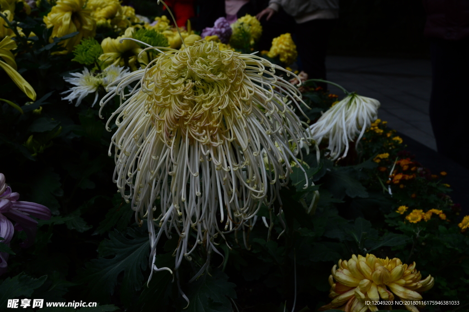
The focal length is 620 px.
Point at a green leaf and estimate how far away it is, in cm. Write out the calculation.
Position in the image: (117, 265)
Edges: (92, 297), (147, 230)
Size in the image = sqrt((147 - 92)**2 + (297 - 230)**2) = 87 px
Actual size ~ 9.3 cm
Distance = focal length * actual size / size in the image = 620 * 9.3 / 87 = 66.3 cm
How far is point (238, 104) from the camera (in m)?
0.606
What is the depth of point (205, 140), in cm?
57.7
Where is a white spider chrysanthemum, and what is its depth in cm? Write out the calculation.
Position in the image: (203, 143)
Edges: (155, 269), (237, 53)
Size in the image = sqrt((237 - 155)**2 + (269 - 53)**2) = 231 px
Actual size ~ 22.5 cm
Distance = focal length * actual size / size in the image = 620 * 22.5 / 231 = 60.4 cm
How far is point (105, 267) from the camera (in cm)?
66.6
